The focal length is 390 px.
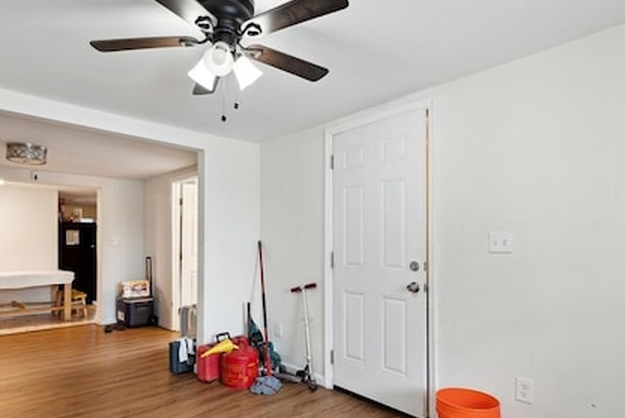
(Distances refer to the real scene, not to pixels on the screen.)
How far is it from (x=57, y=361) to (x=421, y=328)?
3567 mm

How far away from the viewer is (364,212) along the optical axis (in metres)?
3.08

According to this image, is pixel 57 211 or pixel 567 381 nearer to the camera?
pixel 567 381

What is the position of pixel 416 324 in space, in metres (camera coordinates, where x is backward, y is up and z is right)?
(-2.71, -0.80, 0.70)

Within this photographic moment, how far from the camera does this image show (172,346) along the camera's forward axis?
3.46 meters

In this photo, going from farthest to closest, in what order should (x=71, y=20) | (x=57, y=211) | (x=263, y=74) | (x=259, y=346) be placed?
(x=57, y=211) > (x=259, y=346) > (x=263, y=74) > (x=71, y=20)

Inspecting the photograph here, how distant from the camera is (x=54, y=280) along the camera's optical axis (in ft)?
17.9

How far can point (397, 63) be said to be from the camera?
7.88 feet

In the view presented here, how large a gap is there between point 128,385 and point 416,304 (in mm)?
2452

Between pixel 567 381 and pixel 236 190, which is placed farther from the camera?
pixel 236 190

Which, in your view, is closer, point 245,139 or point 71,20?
point 71,20

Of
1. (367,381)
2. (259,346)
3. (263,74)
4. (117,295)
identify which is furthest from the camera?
(117,295)

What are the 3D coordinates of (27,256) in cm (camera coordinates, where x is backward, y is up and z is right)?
(-623, -82, -492)

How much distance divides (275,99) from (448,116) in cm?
116

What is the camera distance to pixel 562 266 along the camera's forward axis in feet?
7.14

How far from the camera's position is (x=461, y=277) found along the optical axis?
2.52m

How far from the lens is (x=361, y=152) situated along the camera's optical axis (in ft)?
10.3

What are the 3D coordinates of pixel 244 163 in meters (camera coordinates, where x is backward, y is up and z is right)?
(-3.96, 0.45, -0.71)

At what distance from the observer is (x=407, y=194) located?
2824 millimetres

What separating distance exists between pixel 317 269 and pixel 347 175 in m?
0.85

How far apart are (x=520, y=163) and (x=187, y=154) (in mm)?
3371

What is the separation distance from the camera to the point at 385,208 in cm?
295

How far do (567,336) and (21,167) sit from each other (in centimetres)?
595
